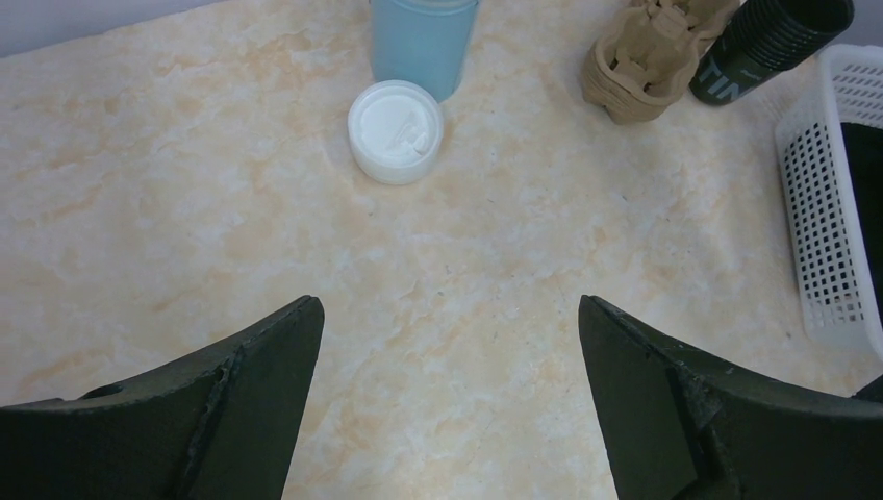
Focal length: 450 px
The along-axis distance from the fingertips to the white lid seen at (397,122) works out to 30.4 cm.
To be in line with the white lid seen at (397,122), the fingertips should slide 5.2 cm left.
